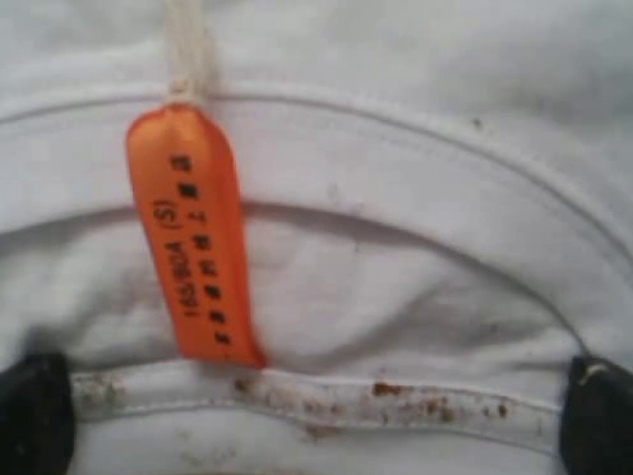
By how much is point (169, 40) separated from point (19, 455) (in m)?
0.072

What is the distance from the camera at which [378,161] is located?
111mm

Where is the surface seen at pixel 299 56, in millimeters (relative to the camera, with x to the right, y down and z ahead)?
(-3, -31, 109)

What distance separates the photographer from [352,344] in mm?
117

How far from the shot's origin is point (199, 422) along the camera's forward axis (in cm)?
12.8

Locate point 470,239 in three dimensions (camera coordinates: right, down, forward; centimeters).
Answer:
(2.8, 0.0, 11.3)

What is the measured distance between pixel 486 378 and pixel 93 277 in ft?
0.258

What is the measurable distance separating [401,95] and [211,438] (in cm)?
7.8

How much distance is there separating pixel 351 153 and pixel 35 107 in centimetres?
5.6

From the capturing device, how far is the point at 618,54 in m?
0.107

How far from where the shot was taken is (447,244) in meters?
0.113

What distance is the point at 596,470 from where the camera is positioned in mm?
108

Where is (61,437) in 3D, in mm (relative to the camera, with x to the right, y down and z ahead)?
(-46, 36, 115)

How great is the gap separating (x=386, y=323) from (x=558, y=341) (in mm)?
34

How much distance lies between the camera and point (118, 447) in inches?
5.10

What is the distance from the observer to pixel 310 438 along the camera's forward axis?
0.127m

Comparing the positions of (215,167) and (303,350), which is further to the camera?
(303,350)

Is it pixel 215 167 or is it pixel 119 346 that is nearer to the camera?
pixel 215 167

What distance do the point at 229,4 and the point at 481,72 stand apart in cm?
4.5

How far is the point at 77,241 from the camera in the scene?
117 mm
